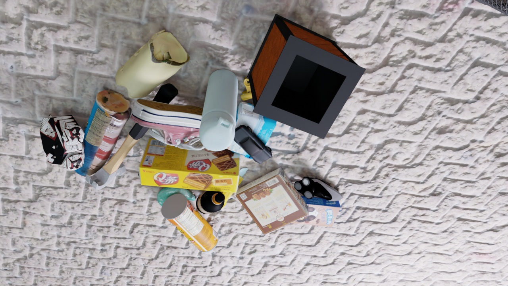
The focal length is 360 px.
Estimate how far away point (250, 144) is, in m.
0.792
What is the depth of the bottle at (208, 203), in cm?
93.7
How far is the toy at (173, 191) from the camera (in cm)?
101.5
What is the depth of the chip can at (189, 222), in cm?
102.9
